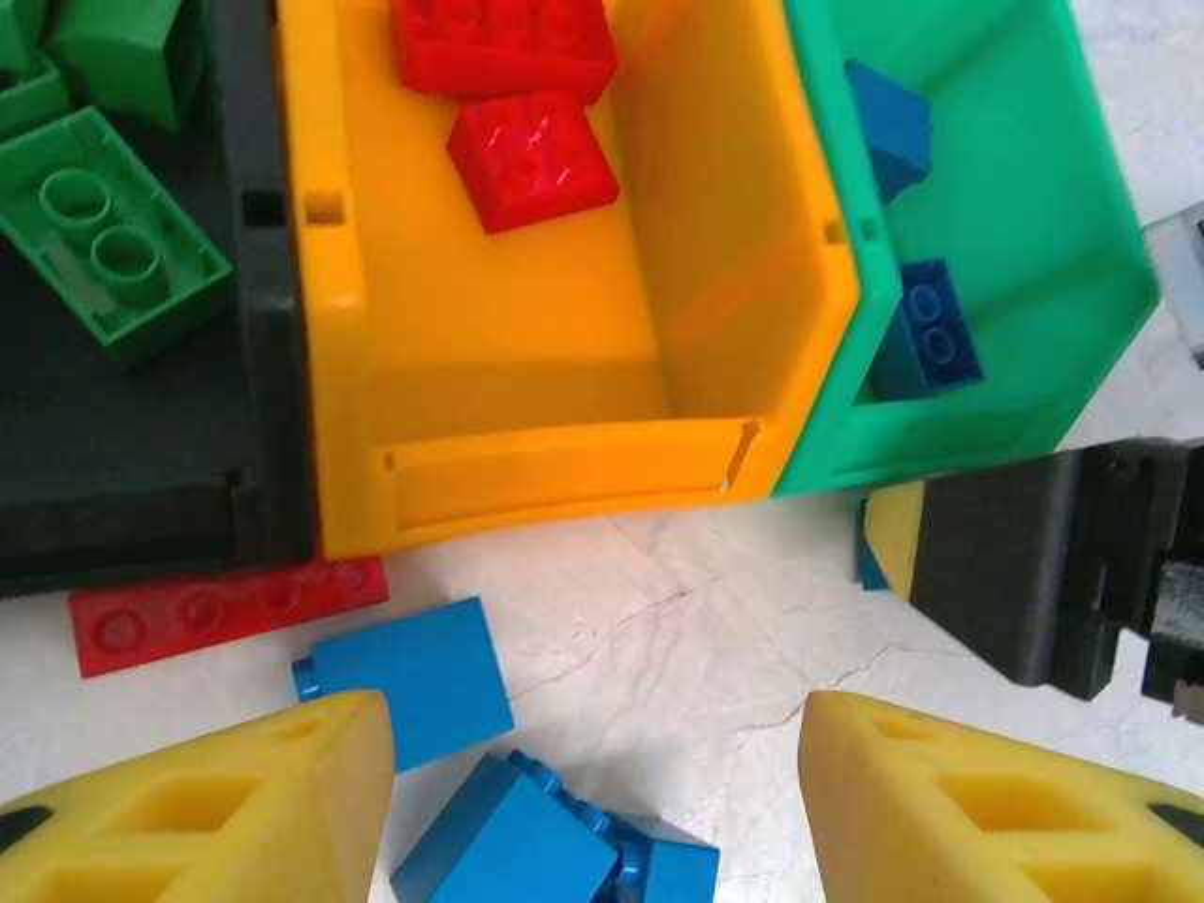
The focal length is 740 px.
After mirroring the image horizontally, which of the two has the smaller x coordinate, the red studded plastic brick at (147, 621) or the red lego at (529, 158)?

The red lego

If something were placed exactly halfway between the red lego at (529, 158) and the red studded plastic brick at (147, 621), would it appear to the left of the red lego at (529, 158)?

Yes

